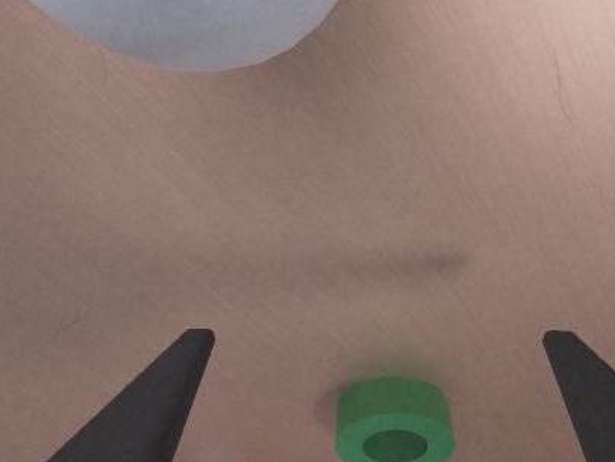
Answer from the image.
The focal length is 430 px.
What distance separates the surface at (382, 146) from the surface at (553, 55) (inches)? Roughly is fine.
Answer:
Roughly 2 in in a straight line.
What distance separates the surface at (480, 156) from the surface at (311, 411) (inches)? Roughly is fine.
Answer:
Roughly 6 in in a straight line.
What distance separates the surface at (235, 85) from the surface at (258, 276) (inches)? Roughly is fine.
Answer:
Roughly 3 in in a straight line.
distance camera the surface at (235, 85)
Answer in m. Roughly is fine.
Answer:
0.13 m, roughly.
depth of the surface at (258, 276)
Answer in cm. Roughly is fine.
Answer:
It's 17 cm away.
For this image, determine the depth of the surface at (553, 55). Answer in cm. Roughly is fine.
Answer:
I'd estimate 11 cm.
